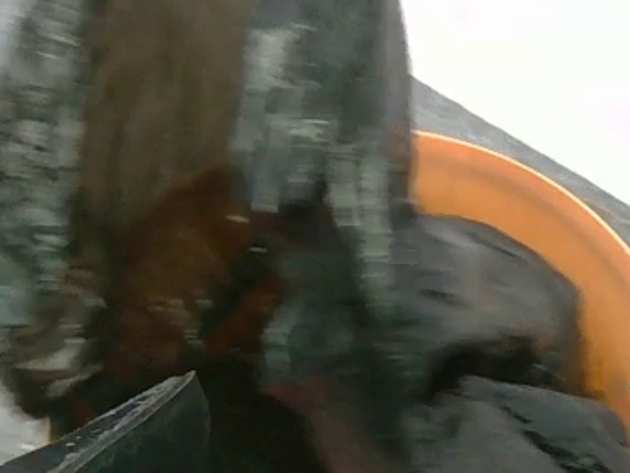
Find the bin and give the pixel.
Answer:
(597,283)
